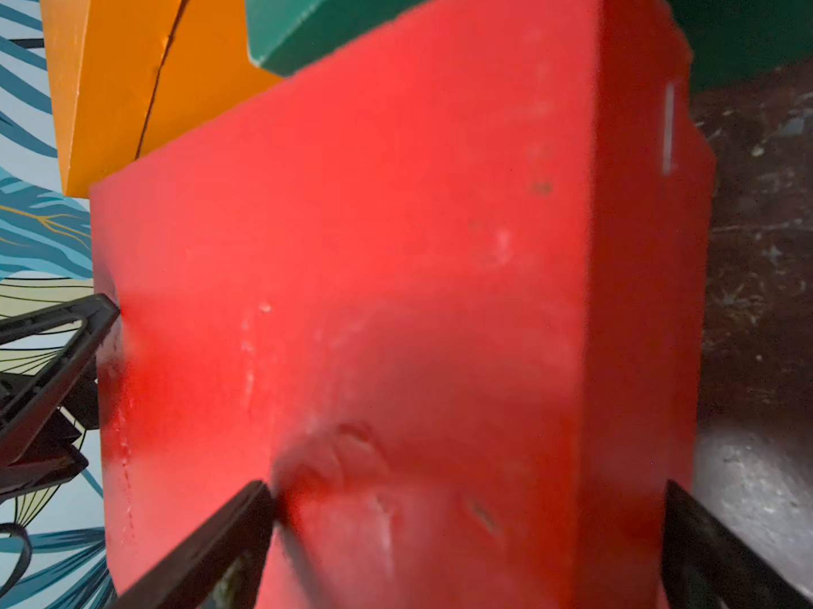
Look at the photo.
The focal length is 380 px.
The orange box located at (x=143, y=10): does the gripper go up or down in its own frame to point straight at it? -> Up
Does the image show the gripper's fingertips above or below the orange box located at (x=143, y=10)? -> Below
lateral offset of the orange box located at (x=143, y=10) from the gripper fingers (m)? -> Left by 0.189 m
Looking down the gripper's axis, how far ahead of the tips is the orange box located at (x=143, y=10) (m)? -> 0.206 m
